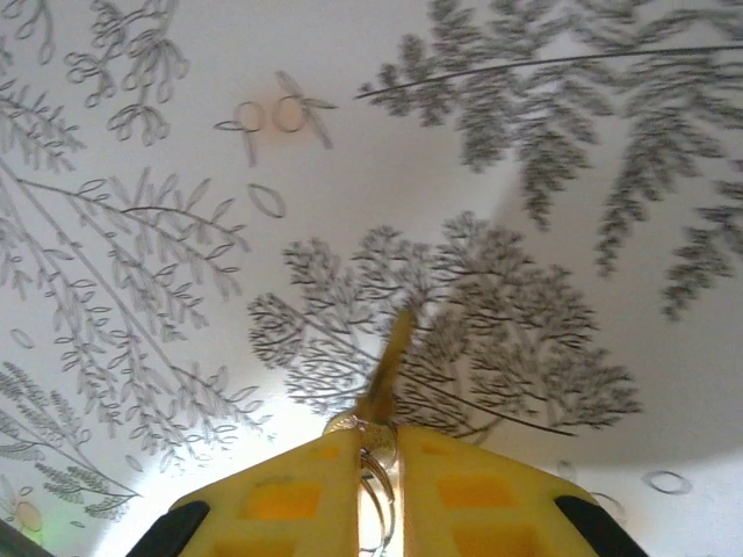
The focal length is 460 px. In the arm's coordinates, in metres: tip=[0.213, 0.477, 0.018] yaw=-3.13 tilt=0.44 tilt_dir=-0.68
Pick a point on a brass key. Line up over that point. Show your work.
Brass key: at (389, 355)
Going straight down, the gripper lands at: (383, 446)
Offset right in the picture ≈ 0.002 m
Offset up in the picture ≈ 0.020 m
Picture right, in the arm's axes = (cos(yaw), sin(yaw)) = (cos(-3.13), sin(-3.13)) = (-1.000, -0.012)
Picture up, in the arm's axes = (-sin(yaw), cos(yaw)) = (0.012, -1.000)
Move = offset right · picture right + offset up · picture up = 0.002 · (-1.000, -0.012) + 0.020 · (0.012, -1.000) = (-0.002, -0.020) m
New position = tip + move = (0.213, 0.477) + (-0.002, -0.020) = (0.211, 0.457) m
Length of the move = √((-0.002)² + (-0.020)²) = 0.02010 m
Lined up to begin with (within 0.02 m)? 0.02010 ≥ 0.02, so no
